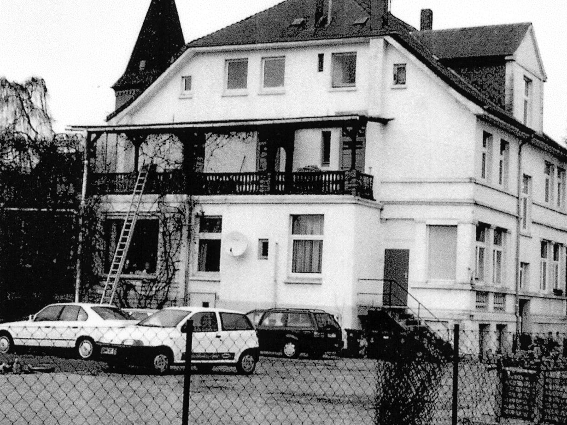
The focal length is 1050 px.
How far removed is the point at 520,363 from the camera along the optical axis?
54.6 feet

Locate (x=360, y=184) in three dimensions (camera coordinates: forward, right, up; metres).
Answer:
(27.47, 2.01, 0.72)

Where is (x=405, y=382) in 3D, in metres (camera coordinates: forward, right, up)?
(7.74, 0.89, -1.25)

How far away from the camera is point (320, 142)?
30.0 metres

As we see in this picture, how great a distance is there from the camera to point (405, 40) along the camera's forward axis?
28980 mm

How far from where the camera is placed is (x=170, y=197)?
28.3 meters

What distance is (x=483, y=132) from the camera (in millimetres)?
27476

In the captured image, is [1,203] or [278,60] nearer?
[1,203]

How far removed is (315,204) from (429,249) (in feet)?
10.9

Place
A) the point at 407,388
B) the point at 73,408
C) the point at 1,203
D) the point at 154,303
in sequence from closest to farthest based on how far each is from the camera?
the point at 407,388 → the point at 73,408 → the point at 1,203 → the point at 154,303

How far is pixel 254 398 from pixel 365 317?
11.1 m

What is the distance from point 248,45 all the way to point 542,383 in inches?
761

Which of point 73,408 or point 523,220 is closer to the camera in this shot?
point 73,408

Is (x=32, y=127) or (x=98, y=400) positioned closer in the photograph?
(x=98, y=400)

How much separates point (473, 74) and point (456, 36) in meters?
1.96

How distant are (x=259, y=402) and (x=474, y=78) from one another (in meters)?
18.1

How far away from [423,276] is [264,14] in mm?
10145

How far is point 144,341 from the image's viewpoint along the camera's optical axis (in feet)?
61.0

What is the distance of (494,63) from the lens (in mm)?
30406

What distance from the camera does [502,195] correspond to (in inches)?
1103

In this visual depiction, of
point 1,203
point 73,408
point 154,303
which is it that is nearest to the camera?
point 73,408

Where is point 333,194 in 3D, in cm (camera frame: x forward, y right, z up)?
(2751, 130, 48)

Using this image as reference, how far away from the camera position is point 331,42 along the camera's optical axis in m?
29.7
